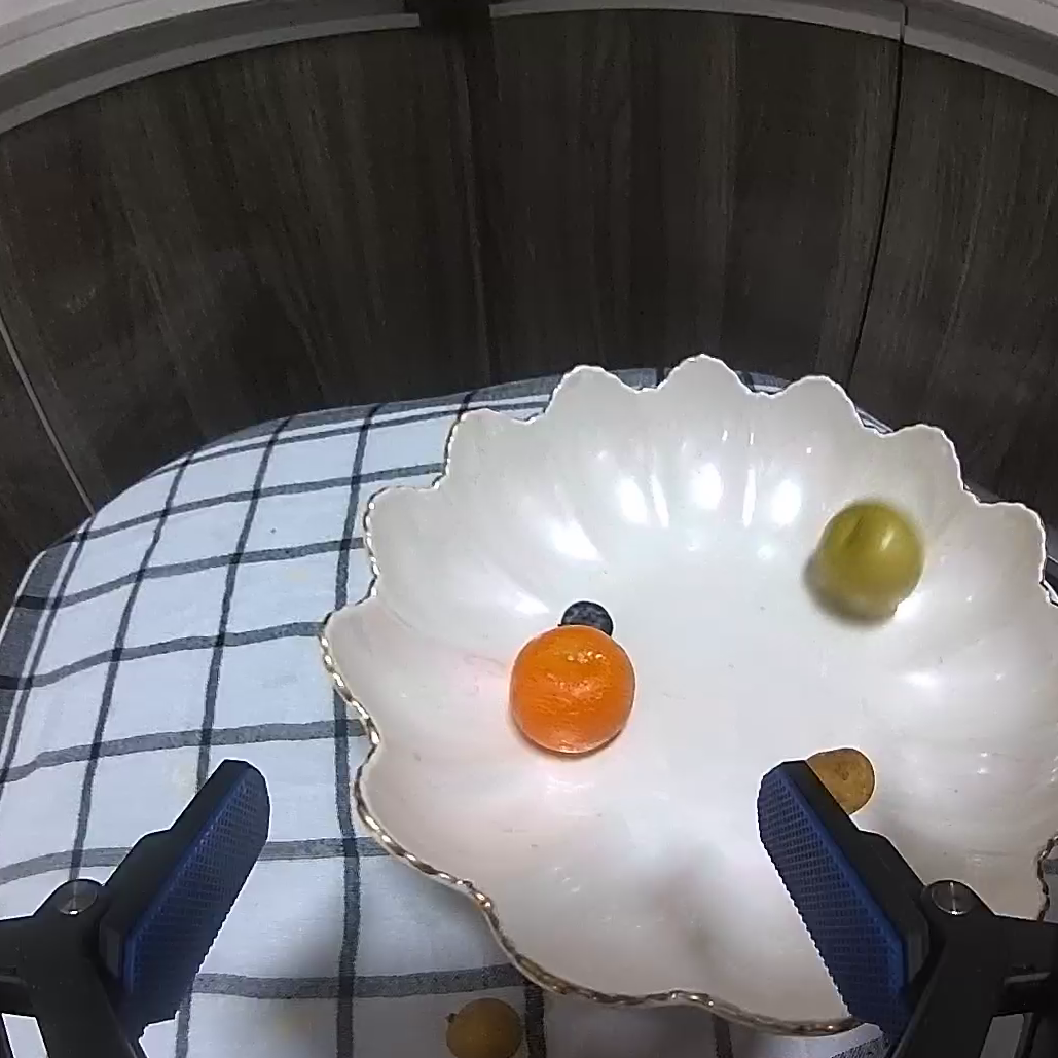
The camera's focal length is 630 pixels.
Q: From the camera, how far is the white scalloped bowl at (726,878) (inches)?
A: About 7.4 inches.
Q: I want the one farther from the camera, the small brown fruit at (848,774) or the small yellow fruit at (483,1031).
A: The more distant is the small brown fruit.
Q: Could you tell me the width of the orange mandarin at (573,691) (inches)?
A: 1.8 inches, roughly.
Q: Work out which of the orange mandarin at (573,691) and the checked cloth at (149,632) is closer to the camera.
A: The orange mandarin, I think.
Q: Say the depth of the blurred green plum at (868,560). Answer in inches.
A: Roughly 9.2 inches.
